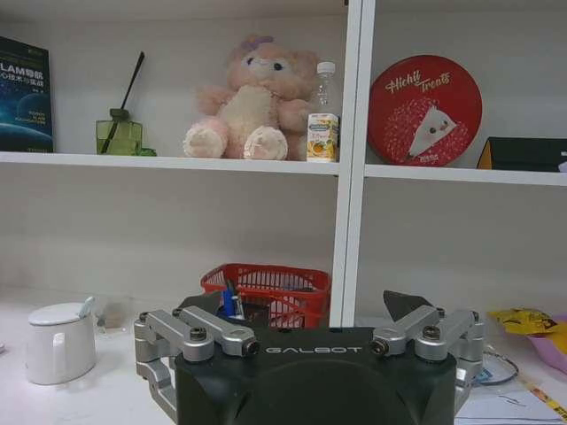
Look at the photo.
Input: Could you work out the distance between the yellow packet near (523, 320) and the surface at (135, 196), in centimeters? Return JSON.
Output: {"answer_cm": 86.9}
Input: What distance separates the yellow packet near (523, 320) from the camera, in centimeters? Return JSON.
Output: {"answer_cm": 64.8}
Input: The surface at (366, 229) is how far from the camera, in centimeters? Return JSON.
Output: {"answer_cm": 76.7}
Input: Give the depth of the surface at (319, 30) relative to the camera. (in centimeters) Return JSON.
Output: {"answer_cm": 73.6}
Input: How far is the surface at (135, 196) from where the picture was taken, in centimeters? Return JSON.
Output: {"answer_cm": 84.4}
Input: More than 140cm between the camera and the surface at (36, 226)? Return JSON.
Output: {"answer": false}
